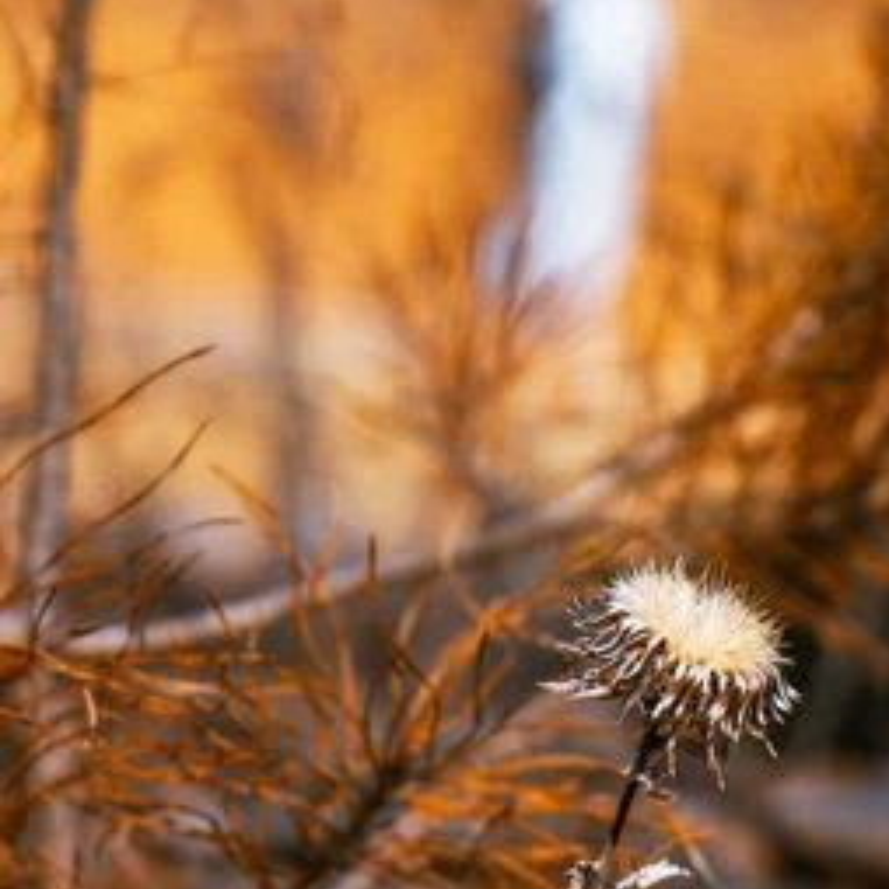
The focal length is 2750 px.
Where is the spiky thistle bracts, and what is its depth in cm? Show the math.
Location: (684, 659)
Endpoints: (575, 607), (792, 708)
Apparent size = √((792 - 575)² + (708 - 607)²) = 239 px
Actual size ≈ 3.0 cm
Distance = focal length · actual size / apparent size = 2750 · 3.0 / 239 = 34.5 cm
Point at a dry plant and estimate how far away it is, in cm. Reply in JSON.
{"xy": [680, 701], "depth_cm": 34.2}
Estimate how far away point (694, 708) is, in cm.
34.3
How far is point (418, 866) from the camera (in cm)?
45.2
